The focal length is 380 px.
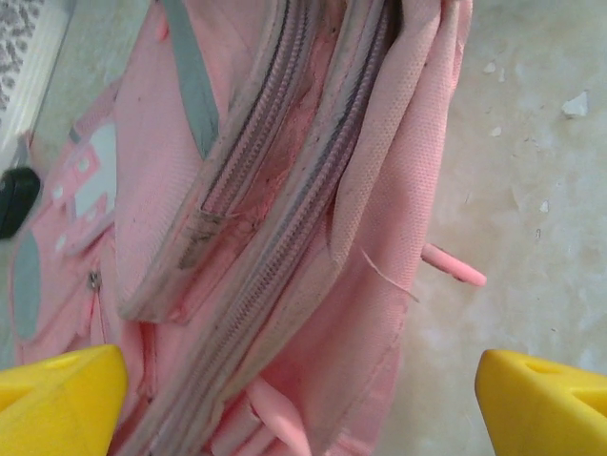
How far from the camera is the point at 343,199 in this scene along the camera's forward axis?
93 millimetres

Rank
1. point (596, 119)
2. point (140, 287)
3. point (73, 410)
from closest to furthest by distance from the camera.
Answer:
point (73, 410) < point (140, 287) < point (596, 119)

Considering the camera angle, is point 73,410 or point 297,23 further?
point 297,23

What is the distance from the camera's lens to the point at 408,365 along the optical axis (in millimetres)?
215

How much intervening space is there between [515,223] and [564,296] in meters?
0.04

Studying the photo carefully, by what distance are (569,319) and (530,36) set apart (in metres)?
0.18

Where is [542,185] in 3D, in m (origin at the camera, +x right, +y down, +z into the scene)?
(0.135, -0.024, 0.212)

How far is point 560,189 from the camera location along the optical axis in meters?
0.21

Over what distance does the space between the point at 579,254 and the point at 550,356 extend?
5.5cm

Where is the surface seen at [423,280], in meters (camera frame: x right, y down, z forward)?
(0.072, 0.032, 0.225)

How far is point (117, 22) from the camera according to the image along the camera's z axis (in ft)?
1.62

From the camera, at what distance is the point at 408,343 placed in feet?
0.72

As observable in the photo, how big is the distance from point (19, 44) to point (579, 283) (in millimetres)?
682

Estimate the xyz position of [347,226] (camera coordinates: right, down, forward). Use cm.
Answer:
(1.1, 0.0, 9.4)

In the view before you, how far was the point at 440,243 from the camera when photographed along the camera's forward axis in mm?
227

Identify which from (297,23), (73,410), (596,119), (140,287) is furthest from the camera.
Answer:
(596,119)

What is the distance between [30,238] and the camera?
0.31m

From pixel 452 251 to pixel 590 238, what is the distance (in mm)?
68

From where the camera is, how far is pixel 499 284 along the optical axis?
0.21m

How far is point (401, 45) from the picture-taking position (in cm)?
8.1

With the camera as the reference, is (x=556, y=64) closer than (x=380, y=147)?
No

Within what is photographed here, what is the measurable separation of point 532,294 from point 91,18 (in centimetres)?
63.8

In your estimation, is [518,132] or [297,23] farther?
[518,132]
